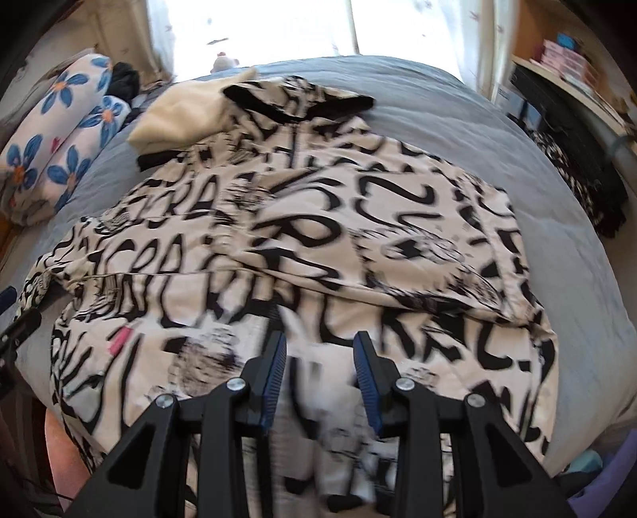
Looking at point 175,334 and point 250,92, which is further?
point 250,92

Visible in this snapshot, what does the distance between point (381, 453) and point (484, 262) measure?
0.222 meters

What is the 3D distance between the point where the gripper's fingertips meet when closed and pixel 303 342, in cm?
5.6

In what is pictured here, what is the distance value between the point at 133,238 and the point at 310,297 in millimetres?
286

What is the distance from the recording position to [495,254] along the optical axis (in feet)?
0.756

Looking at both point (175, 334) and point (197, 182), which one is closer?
point (175, 334)

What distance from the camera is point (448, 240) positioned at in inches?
10.05

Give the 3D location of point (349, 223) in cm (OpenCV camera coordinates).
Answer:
(3.2, -5.3, 25.2)

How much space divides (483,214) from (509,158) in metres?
0.275

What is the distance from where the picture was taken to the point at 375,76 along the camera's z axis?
608mm

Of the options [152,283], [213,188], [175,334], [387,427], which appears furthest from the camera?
[213,188]

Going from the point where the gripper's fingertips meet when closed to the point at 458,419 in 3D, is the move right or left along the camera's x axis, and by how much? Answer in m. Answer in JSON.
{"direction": "right", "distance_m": 0.045}

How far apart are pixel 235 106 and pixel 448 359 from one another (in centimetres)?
49.0

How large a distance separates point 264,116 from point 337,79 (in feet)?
1.359

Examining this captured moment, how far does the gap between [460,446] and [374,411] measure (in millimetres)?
34

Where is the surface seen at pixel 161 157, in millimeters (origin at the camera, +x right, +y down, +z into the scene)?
(-345, -253, 405)

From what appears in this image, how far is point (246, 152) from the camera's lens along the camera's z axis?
14.75 inches

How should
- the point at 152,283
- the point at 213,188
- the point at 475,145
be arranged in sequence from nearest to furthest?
the point at 152,283
the point at 213,188
the point at 475,145

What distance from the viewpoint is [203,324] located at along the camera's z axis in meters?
0.200

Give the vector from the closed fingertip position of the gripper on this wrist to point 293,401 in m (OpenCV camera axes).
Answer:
(-0.018, 0.045, 0.011)

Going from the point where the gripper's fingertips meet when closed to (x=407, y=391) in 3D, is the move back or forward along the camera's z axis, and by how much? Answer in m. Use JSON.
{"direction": "back", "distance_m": 0.058}

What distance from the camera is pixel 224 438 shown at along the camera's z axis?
5.2 centimetres

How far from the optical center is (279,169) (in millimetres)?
345

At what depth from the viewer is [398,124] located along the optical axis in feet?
1.383

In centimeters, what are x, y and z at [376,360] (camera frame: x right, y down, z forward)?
(2.3, 3.5, 9.3)

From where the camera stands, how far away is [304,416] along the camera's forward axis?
137mm

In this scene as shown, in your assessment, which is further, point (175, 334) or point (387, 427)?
point (175, 334)
